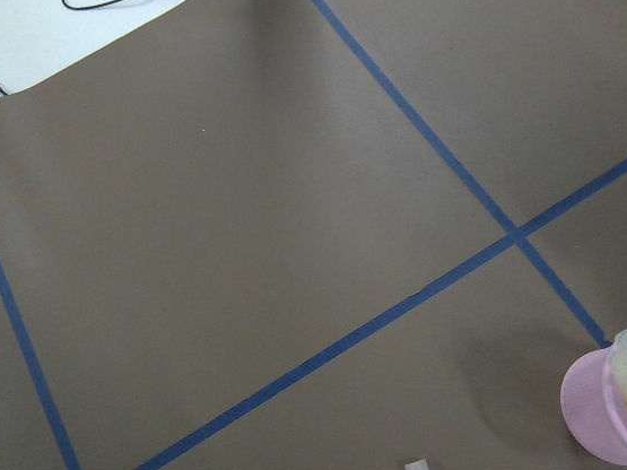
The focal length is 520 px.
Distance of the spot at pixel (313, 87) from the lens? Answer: around 51.5 centimeters
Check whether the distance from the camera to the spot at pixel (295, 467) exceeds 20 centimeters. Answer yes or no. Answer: yes
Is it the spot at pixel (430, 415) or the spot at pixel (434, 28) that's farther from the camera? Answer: the spot at pixel (434, 28)
